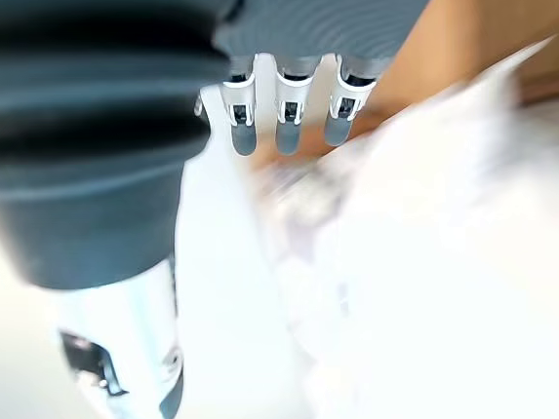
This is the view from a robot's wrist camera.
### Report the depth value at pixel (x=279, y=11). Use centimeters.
6.6 cm

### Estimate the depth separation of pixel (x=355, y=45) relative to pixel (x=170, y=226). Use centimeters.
2.2 cm

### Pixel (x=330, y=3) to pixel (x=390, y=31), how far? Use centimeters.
2.4 cm

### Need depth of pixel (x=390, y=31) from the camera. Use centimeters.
8.2 cm

